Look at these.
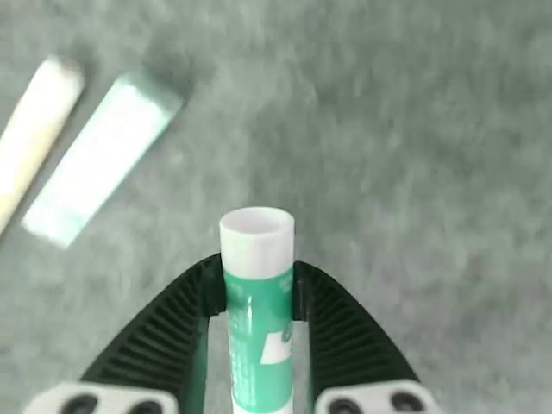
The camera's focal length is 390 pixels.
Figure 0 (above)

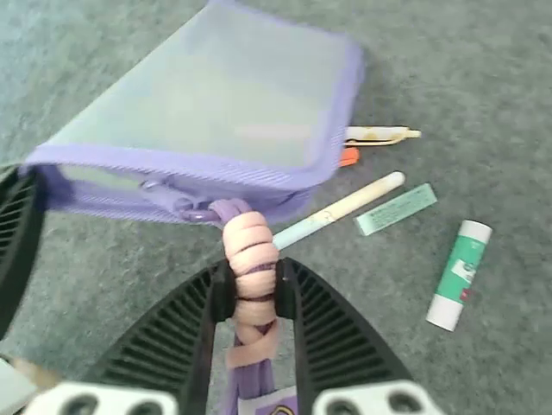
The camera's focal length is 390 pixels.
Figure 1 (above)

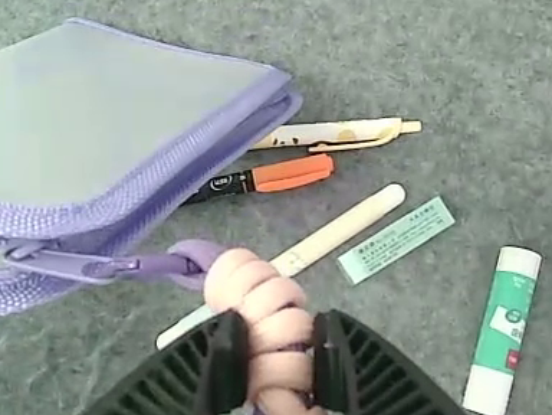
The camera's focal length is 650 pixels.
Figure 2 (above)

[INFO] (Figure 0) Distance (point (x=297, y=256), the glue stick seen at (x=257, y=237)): 4.9 cm
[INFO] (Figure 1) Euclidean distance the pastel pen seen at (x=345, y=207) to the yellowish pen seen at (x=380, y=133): 6.4 cm
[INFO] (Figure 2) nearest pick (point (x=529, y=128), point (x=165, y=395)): Point (x=165, y=395)
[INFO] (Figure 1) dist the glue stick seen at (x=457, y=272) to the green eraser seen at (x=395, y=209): 6.3 cm
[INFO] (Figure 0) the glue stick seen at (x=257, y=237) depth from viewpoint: 11.1 cm
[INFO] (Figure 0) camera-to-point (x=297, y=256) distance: 15.6 cm
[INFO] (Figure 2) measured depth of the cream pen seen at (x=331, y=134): 33.8 cm
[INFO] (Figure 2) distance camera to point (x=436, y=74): 34.5 cm
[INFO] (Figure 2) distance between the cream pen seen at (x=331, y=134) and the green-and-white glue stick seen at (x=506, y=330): 13.0 cm
